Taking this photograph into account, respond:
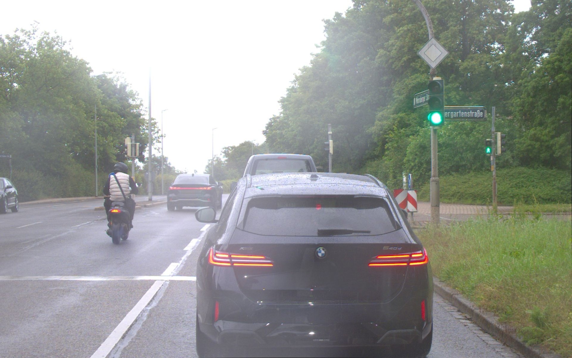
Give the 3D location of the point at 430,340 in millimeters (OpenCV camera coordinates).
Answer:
(1040, 1161, 7245)

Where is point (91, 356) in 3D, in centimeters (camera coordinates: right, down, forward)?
(-160, 150, 851)

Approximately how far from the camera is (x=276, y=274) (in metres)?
7.24

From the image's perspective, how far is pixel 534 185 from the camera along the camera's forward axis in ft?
150

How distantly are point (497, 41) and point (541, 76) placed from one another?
1291cm

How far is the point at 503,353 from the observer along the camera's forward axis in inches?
345

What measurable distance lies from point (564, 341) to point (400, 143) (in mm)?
45353

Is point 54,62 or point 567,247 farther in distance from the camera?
point 54,62

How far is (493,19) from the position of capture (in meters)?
57.1

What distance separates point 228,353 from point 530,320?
3280 mm

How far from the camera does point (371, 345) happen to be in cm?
719

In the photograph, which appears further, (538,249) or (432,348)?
(538,249)

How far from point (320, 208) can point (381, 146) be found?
5585 centimetres

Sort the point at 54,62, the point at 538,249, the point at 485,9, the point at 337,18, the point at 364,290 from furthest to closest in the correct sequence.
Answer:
the point at 54,62
the point at 337,18
the point at 485,9
the point at 538,249
the point at 364,290

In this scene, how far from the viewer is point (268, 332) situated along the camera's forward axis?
721cm

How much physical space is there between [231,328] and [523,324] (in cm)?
321

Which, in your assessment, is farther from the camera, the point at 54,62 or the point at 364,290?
the point at 54,62

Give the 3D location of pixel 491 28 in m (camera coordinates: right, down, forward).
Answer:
(11.56, -8.09, 56.79)

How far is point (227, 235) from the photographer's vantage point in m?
7.27

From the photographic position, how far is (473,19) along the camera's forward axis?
59.0 m

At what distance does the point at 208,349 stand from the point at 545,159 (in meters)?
42.5

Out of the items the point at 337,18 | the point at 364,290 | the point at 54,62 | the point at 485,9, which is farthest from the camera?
the point at 54,62

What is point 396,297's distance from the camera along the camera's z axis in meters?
7.24
